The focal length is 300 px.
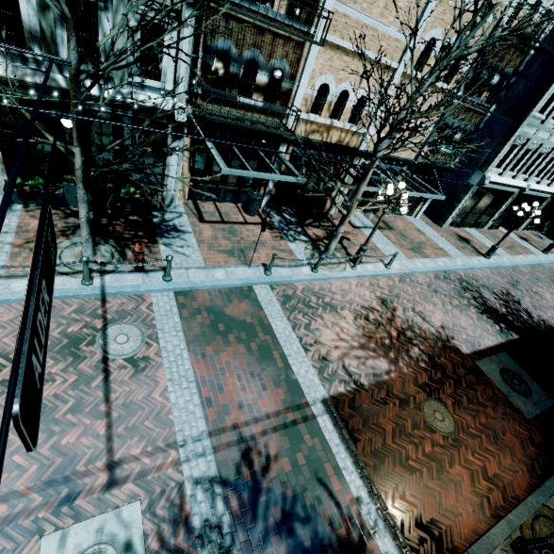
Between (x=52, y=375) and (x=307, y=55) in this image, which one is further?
(x=307, y=55)

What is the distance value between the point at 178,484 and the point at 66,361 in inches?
136

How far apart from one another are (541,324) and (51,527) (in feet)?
60.7

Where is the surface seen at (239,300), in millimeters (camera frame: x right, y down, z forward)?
(-1155, 704, 9289)

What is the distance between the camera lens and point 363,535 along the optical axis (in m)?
5.76

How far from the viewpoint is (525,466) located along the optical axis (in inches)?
318

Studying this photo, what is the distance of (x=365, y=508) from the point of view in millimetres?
6115

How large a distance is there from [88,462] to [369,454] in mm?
5746

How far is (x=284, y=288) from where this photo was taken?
10371 mm

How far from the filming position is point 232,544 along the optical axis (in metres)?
5.07

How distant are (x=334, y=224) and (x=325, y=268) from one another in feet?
13.2

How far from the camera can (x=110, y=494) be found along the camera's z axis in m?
5.04

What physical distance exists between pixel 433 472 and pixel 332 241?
7601mm

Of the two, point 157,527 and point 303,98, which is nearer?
point 157,527

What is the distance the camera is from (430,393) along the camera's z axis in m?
8.93

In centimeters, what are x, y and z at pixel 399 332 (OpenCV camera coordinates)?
(427, 191, 1060)

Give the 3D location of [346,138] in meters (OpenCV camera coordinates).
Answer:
(3.04, -6.09, 13.25)

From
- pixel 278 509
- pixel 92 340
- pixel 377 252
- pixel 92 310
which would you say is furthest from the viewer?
pixel 377 252

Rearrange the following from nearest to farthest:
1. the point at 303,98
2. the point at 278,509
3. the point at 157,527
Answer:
1. the point at 157,527
2. the point at 278,509
3. the point at 303,98

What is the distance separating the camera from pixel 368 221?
16593mm

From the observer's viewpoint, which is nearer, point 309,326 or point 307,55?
point 309,326

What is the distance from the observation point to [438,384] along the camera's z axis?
9298 mm

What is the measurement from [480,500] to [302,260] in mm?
7730
